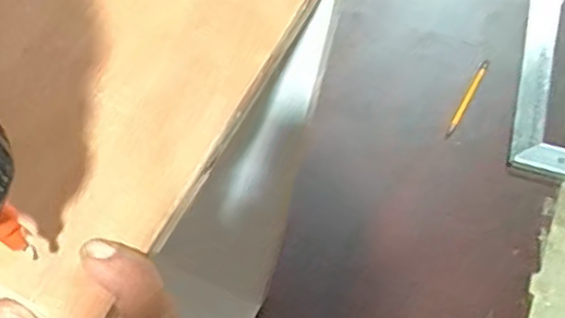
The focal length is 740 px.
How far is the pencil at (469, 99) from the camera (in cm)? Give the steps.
Opposite edges: (486, 60), (447, 137)
Actual span across the view ≈ 11.1 cm
Span in pixels = √((486 - 447)² + (137 - 60)²) = 86 px
Depth = focal length × actual span / span in pixels = 740 × 11.1 / 86 = 95.5 cm
